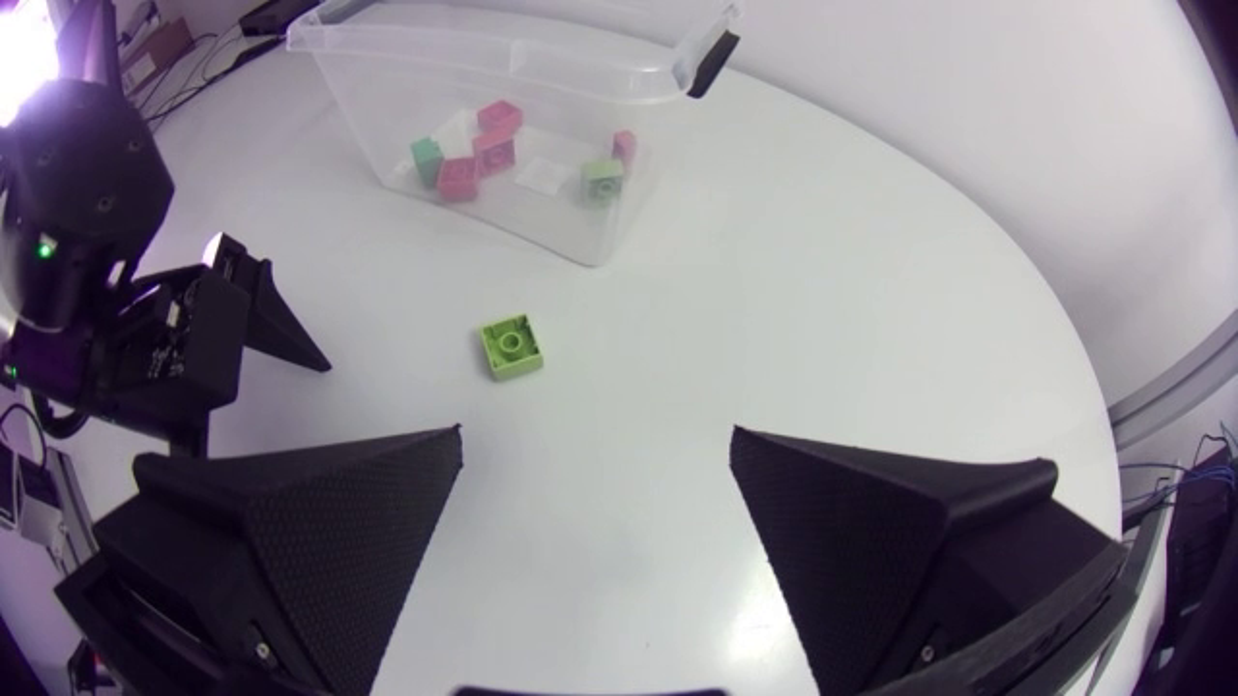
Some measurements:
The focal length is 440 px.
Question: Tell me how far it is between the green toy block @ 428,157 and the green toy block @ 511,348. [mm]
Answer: 152

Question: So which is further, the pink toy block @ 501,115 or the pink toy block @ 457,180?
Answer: pink toy block @ 457,180

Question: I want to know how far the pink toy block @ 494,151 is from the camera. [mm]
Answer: 249

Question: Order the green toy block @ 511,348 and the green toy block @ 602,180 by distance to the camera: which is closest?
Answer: green toy block @ 602,180

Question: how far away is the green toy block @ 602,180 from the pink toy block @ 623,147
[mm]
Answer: 32

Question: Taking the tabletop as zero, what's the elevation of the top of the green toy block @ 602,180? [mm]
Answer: 108

